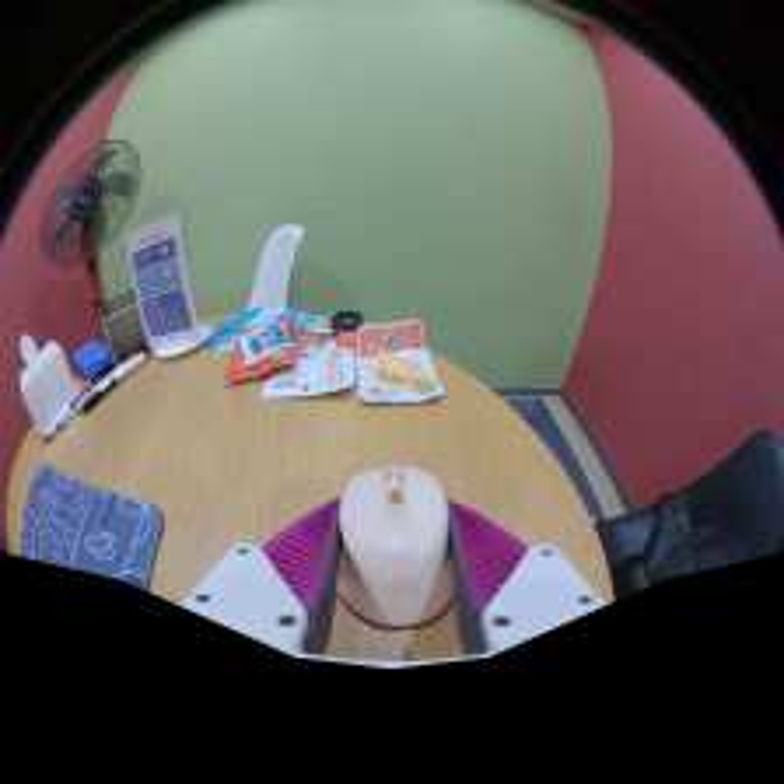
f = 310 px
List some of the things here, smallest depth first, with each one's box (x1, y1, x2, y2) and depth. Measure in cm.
1. orange snack packet: [224, 315, 298, 385]; 32.2 cm
2. white and orange food pouch: [262, 329, 357, 399]; 33.1 cm
3. purple and white sign stand: [126, 214, 214, 357]; 33.4 cm
4. white and orange food pouch: [357, 318, 444, 402]; 34.0 cm
5. white chair: [248, 224, 304, 308]; 74.8 cm

